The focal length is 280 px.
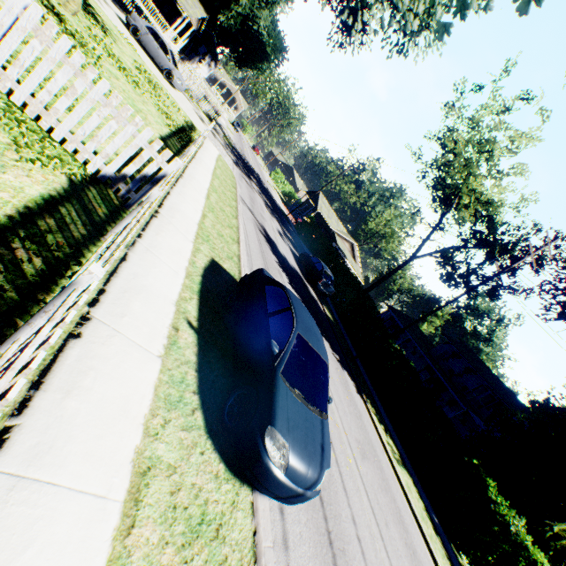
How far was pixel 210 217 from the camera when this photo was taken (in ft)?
32.6

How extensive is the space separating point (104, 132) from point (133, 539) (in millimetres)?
5975

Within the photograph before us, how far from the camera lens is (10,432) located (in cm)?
226

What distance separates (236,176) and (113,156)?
16.0 m

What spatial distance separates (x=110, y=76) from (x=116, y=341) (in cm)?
1125

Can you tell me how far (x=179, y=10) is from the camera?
41.5 m

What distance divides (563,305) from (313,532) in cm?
3861

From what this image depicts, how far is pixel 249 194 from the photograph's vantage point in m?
22.3

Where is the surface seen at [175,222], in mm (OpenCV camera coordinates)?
(-2759, -1555, 7266)

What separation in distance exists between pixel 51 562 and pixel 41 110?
246 inches

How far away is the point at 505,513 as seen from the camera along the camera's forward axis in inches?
441

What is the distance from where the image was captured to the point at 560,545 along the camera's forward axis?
11125mm

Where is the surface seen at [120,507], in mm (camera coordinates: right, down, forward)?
(-1487, 2055, 2594)

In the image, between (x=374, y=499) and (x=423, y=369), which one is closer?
(x=374, y=499)

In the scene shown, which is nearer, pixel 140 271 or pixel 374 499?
pixel 140 271

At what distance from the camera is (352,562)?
17.1 ft

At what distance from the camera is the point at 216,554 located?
3.07 metres

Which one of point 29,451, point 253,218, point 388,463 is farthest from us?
point 253,218

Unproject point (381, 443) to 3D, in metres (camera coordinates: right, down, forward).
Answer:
(4.10, 6.68, 11.77)

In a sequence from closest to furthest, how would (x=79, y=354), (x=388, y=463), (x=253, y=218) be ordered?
(x=79, y=354)
(x=388, y=463)
(x=253, y=218)

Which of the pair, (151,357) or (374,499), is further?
(374,499)

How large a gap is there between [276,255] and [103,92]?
12.2 meters

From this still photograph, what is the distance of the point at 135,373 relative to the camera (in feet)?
11.7
